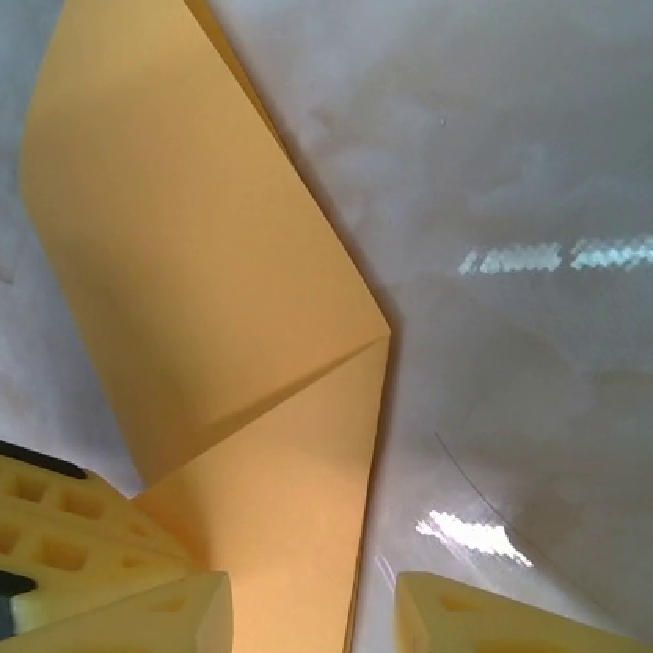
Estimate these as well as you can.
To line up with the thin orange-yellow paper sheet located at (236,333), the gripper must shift left.
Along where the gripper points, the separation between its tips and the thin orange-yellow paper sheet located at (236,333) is 5.4 cm.
